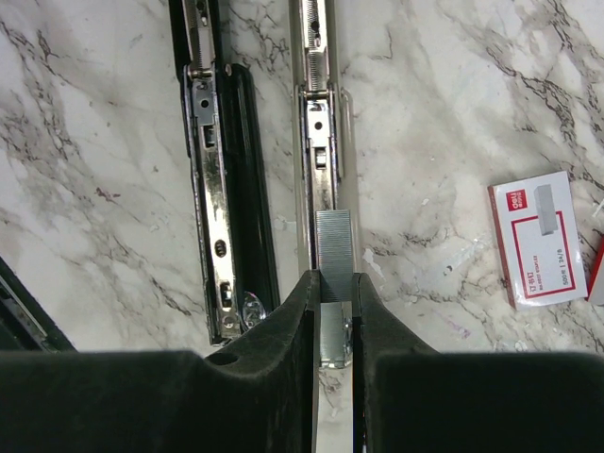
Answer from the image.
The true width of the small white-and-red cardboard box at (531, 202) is 4.1cm.
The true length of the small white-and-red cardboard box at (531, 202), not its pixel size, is 6.7cm.
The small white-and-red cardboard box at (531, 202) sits 21.3cm from the camera.
